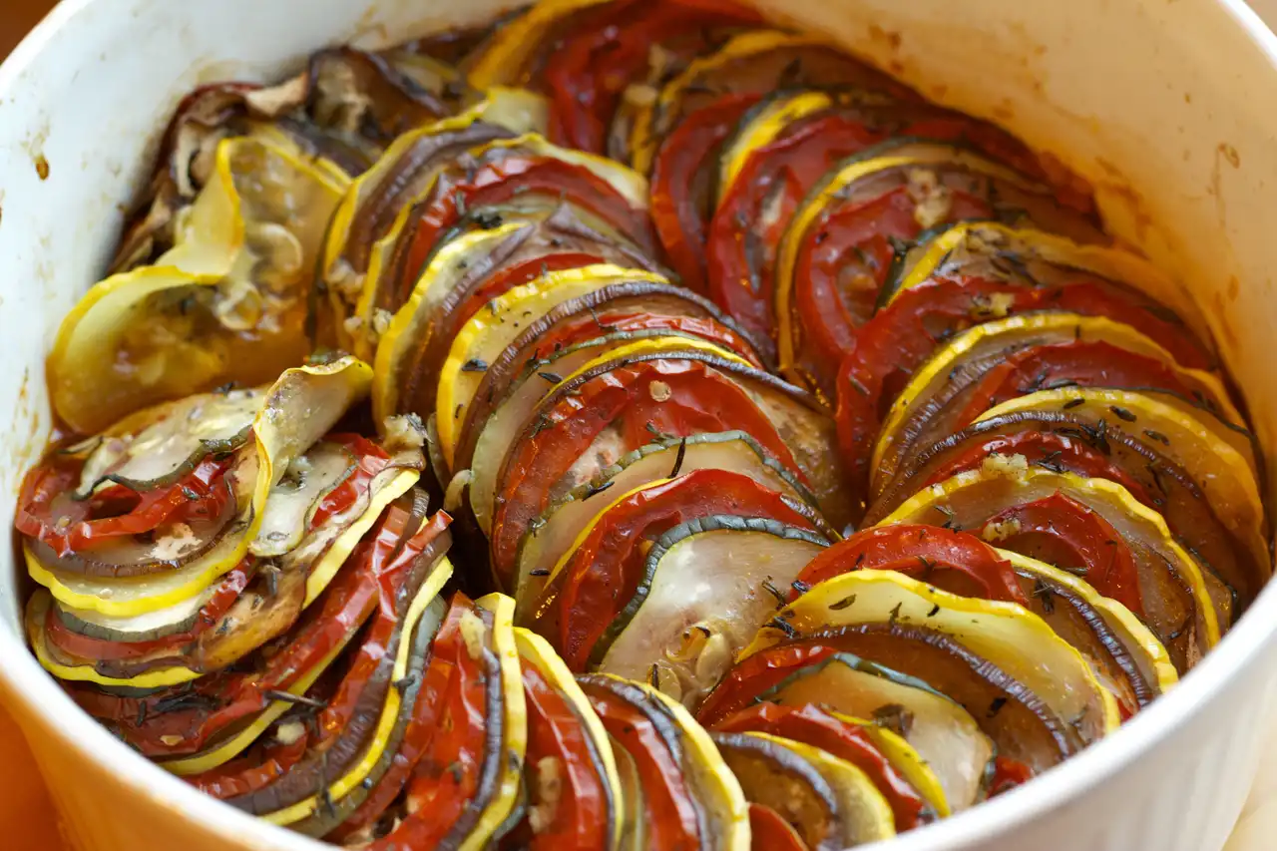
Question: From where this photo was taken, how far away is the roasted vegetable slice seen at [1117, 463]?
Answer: 263 millimetres.

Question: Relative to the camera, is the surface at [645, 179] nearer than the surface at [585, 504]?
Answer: No.

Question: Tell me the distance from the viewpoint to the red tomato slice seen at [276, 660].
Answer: 240 millimetres.

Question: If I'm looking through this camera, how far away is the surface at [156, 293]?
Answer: 291 millimetres.

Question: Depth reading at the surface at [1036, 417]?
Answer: 264 millimetres.

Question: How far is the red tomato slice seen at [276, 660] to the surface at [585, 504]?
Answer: 49 millimetres.

